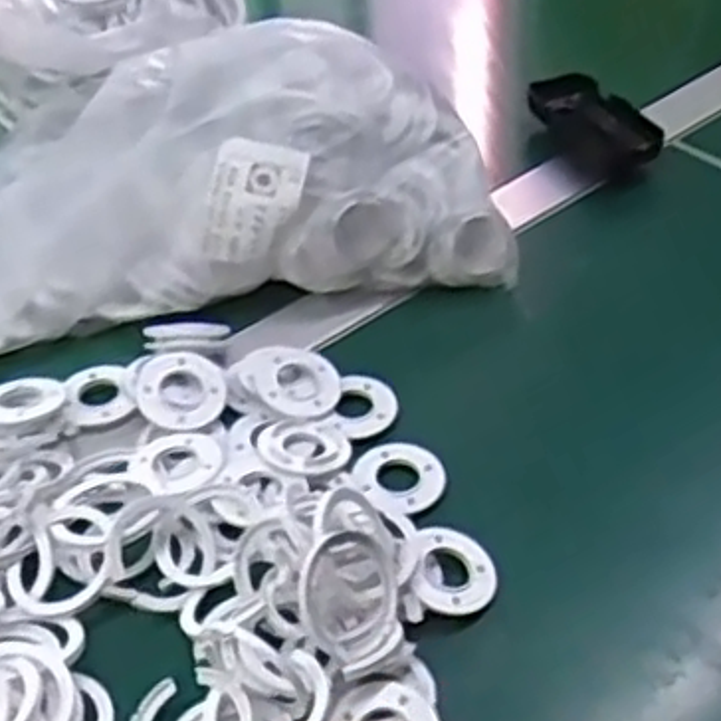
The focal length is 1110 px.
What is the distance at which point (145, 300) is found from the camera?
0.627 m

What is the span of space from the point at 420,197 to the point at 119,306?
18.0 cm

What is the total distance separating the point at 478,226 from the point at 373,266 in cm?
6.6

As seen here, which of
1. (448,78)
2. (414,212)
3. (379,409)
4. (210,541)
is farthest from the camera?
(448,78)

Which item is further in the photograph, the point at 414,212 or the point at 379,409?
the point at 414,212

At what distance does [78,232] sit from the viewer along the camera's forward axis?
635 millimetres

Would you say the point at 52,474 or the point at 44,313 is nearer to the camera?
the point at 52,474

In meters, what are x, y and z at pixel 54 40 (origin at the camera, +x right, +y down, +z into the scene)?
(-0.177, -0.185, 0.658)

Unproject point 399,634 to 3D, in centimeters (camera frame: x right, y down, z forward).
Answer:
(1.6, 11.3, 45.9)

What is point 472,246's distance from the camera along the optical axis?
0.643 meters

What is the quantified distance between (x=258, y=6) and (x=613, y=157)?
1.792m

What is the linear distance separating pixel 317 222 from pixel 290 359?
83 millimetres

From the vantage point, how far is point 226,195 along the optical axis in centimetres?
61.0

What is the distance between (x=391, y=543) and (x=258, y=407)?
0.117 meters

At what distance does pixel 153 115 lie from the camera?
639 millimetres

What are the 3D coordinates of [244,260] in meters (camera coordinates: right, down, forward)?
(-0.063, -0.055, 0.617)

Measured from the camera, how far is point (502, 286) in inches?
25.65

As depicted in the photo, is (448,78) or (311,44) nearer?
(311,44)

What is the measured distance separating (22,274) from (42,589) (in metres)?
0.208

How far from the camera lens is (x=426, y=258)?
641 mm

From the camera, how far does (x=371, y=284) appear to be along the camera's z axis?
0.643 metres

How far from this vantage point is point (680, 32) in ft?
4.768

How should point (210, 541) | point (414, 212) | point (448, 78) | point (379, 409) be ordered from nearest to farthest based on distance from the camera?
point (210, 541)
point (379, 409)
point (414, 212)
point (448, 78)
